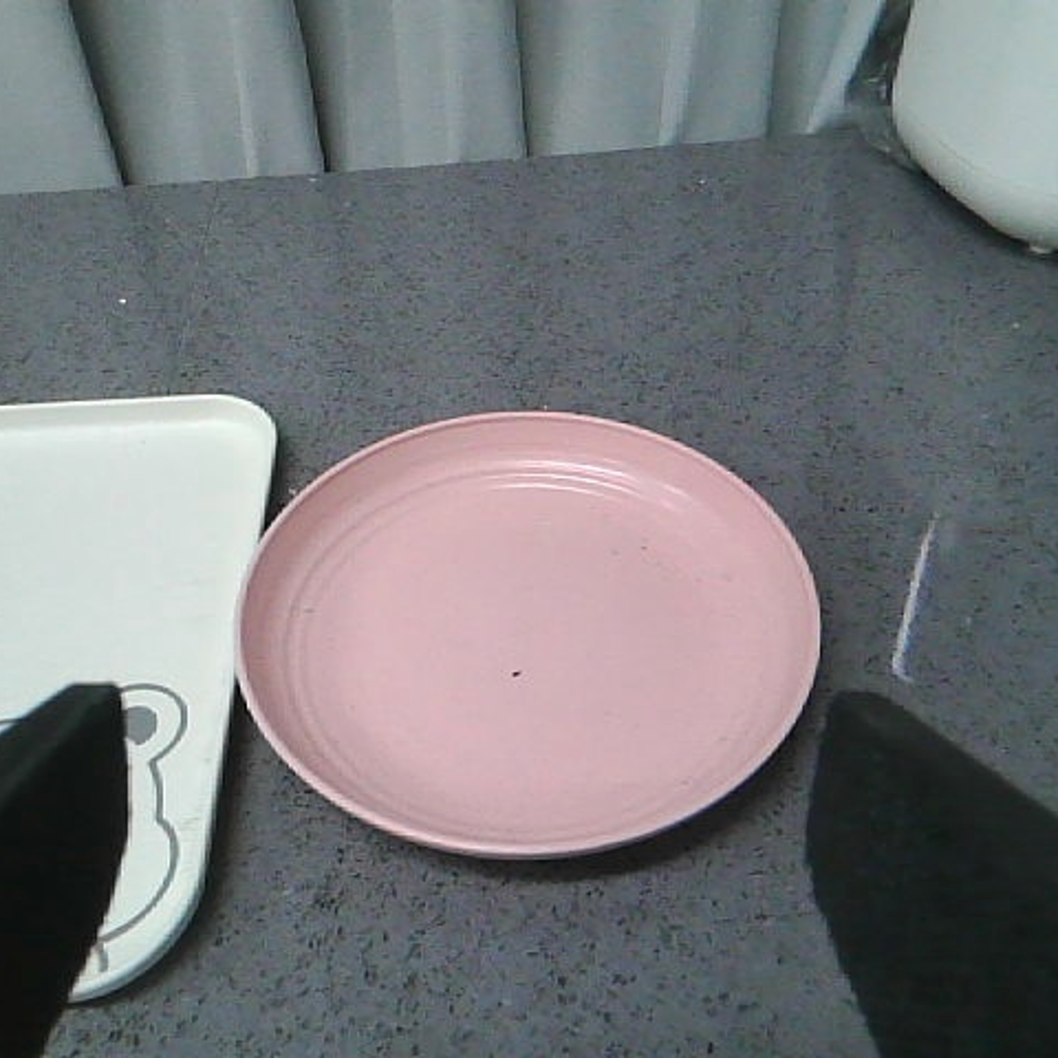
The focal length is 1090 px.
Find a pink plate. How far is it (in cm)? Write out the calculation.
Position in the image: (527, 629)
Endpoints: (239, 634), (818, 634)
Size in pixels = 818 - 239 = 579 px
Physical size ~ 19.0 cm
Distance from the camera = focal length * physical size / size in pixels = 1090 * 19.0 / 579 = 35.8 cm
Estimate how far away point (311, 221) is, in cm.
64.5
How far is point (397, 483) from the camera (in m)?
0.432
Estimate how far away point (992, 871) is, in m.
0.085
